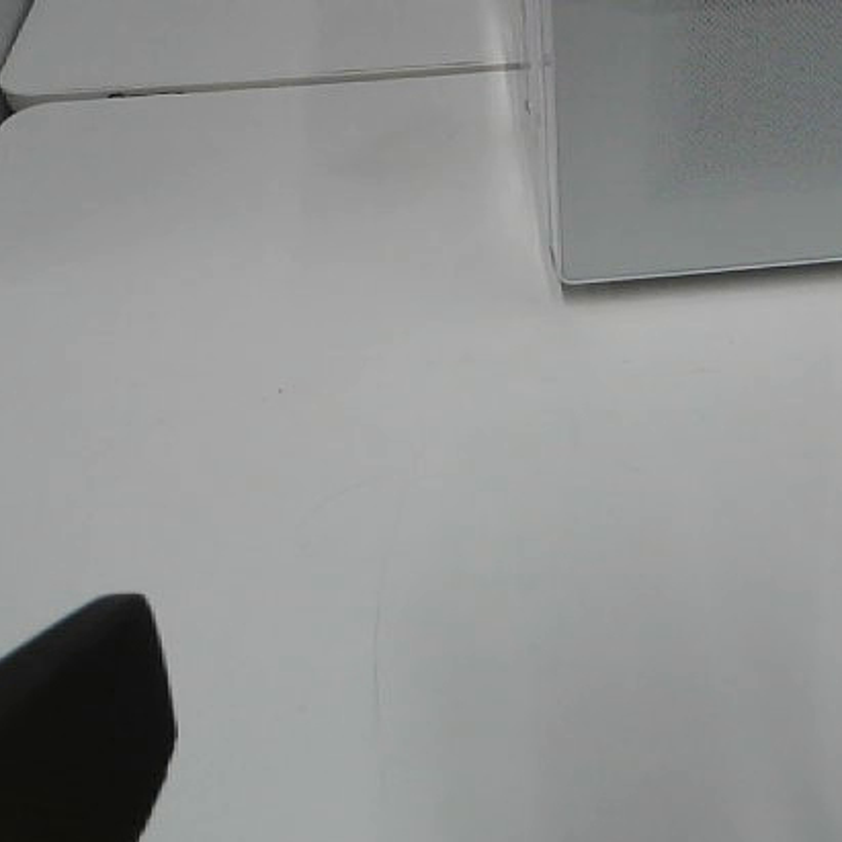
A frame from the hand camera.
gripper has to go left to reach the white box-shaped microwave oven at (718, 134)?
[a] Yes
[b] No
b
gripper pushed 90 cm where it points... still short of the white box-shaped microwave oven at (718, 134)?
[a] No
[b] Yes
a
